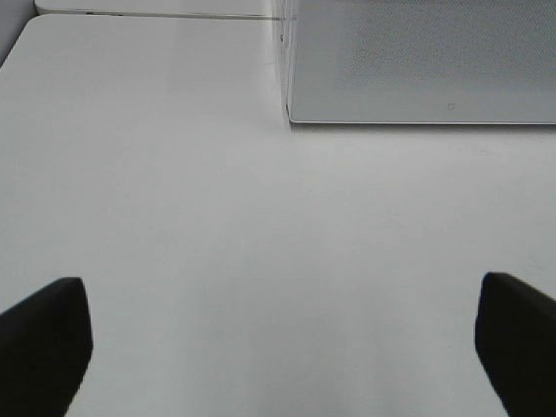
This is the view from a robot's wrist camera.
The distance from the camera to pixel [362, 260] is 16.4 in.
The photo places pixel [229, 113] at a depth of 21.2 in.
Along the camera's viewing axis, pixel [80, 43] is 24.6 in out.
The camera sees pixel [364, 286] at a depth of 15.8 in.
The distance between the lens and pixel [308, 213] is 17.7 in.
